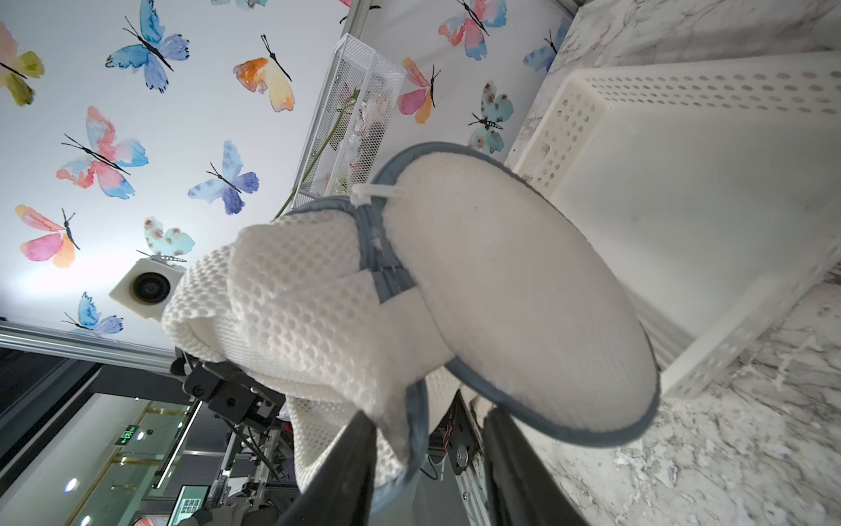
Lining my fingers up with the white perforated basket at pixel (684, 159) takes a sideways move of 28.8 cm to the right.
Judging by eye, the white perforated basket at pixel (684, 159) is 32.7 cm from the camera.
In gripper coordinates, the vertical delta from the gripper's pointing axis to the white perforated basket at pixel (684, 159) is 3.6 cm up.
